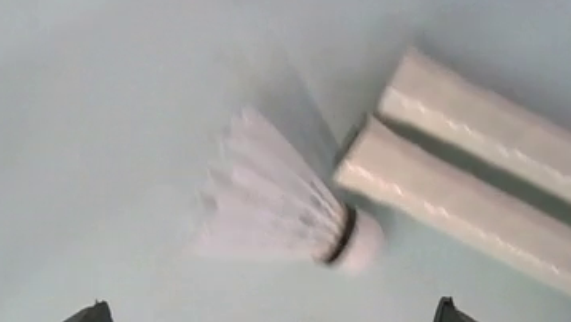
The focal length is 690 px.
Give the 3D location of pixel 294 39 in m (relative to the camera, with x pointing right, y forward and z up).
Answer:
(0.004, 0.309, 0.052)

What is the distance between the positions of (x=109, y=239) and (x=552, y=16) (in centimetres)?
21.7

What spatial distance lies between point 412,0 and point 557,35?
0.065 m

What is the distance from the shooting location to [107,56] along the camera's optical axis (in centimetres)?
30.9

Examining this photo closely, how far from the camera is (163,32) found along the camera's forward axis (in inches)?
12.21

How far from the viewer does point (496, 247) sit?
279 millimetres

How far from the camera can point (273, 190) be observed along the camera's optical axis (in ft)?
0.941

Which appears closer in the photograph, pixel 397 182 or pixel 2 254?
pixel 397 182

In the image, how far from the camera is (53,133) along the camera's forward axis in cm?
30.6

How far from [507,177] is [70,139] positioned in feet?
0.620

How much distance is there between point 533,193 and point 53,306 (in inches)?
8.39

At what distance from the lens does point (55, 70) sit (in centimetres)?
30.9

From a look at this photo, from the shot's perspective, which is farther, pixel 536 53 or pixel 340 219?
pixel 536 53

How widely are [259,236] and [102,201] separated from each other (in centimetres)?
7.2

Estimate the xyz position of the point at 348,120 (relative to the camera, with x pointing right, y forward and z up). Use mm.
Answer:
(27, 306, 17)

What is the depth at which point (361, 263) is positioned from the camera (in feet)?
0.948

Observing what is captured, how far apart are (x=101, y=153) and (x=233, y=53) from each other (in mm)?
73

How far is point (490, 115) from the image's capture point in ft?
0.933

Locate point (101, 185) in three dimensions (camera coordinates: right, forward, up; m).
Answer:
(-0.081, 0.303, -0.011)

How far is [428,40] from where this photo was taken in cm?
30.9

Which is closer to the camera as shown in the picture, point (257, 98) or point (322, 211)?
point (322, 211)
